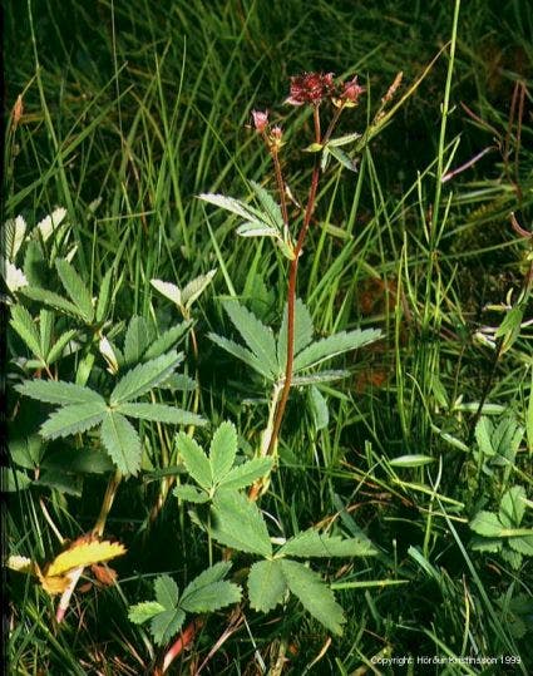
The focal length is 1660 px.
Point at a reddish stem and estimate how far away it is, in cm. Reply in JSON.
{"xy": [292, 292], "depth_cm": 102.1}
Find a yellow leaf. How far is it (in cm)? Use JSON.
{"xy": [84, 556], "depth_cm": 100.9}
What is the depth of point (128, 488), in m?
1.11
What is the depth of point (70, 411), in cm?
100.0
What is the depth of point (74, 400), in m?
1.02
